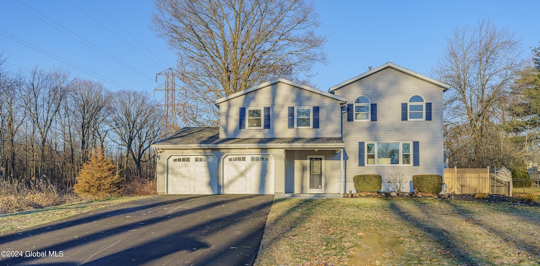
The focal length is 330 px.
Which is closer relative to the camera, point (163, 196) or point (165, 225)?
point (165, 225)

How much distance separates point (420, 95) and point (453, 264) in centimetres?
1283

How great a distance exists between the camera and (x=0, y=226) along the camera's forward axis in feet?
28.6

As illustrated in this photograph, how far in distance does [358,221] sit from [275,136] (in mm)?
7939

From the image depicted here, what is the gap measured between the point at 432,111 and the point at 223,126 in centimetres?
1066

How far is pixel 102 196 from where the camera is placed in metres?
16.1

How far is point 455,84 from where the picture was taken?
2464 centimetres

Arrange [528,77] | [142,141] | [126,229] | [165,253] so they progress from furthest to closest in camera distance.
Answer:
1. [142,141]
2. [528,77]
3. [126,229]
4. [165,253]

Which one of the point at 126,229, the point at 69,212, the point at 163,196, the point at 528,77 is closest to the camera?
the point at 126,229

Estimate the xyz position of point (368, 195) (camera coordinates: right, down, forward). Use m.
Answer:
(4.67, 2.94, 15.71)

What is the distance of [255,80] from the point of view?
25.4m

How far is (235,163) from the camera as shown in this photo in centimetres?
1592

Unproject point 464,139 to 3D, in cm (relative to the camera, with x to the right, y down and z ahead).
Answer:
(1418, 44, 2409)

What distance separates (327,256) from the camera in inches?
243

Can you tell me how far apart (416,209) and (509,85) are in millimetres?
17648

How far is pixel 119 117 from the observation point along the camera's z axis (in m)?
36.9

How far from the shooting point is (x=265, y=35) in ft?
82.0

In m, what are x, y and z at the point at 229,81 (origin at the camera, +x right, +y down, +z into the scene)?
(-3.05, -3.89, 25.05)

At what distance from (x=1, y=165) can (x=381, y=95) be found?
2652cm

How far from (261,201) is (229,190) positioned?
3.09 metres

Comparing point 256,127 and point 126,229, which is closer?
point 126,229

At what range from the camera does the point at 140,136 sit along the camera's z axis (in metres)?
37.9

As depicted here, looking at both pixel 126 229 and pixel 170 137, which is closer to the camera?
pixel 126 229
